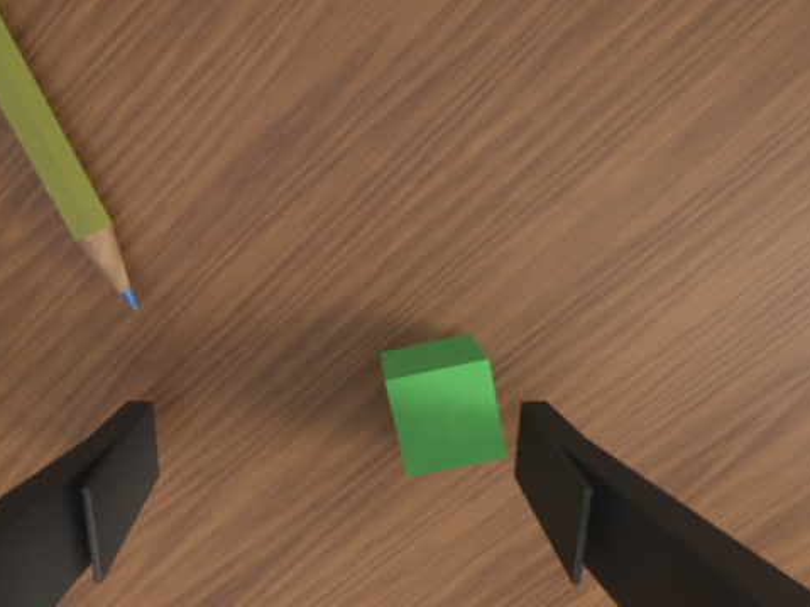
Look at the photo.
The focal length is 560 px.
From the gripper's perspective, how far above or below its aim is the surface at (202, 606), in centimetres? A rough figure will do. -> 6 centimetres down
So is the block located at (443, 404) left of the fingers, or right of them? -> right
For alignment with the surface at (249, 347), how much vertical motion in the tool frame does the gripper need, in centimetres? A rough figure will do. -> 2 centimetres up
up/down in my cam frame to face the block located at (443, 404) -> up
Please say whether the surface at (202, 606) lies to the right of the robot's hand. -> no
